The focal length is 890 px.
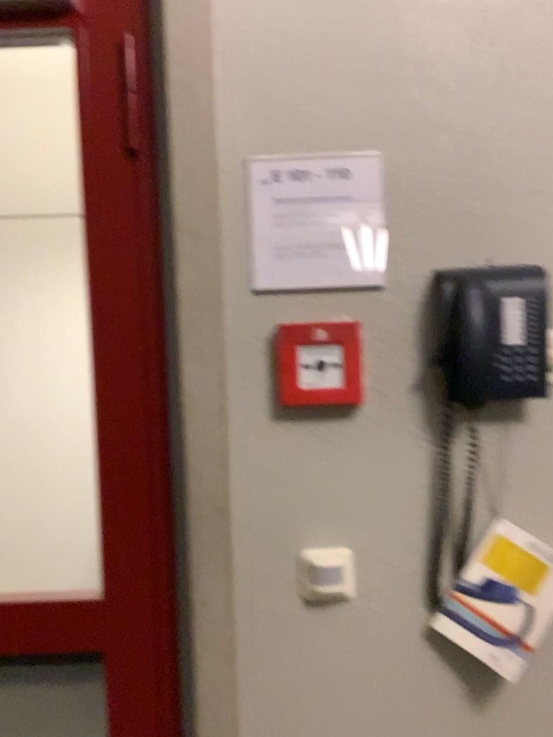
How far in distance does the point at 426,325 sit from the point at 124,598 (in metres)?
0.69

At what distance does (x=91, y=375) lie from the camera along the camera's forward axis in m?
1.50

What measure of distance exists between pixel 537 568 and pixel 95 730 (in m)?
2.52

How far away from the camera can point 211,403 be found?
144cm

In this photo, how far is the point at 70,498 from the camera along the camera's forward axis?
4.29 metres

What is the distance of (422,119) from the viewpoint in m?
1.44

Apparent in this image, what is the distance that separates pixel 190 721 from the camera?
1.46 m

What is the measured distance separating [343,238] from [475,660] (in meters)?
0.73

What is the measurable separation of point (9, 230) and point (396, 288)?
3.14 metres

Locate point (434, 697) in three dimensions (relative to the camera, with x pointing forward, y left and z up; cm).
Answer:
(147, -26, -55)

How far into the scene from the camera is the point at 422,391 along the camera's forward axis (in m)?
1.45

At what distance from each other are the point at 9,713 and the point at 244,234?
9.55ft

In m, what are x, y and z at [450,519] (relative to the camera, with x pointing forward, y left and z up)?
(1.45, -0.29, -0.25)

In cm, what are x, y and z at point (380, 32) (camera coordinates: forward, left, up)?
(143, -17, 54)

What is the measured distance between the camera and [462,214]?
4.74 ft

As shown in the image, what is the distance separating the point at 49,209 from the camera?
4187 mm

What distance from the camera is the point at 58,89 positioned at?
4.15 m

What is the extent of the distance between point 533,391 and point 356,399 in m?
0.29
